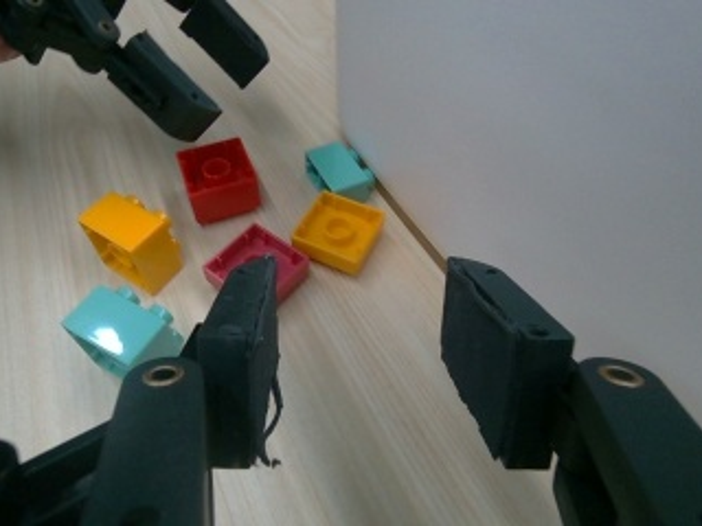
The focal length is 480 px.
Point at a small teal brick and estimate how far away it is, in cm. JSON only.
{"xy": [341, 176], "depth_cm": 22.5}
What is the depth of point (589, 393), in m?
0.064
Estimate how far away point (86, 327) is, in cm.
15.9
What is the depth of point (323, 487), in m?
0.158
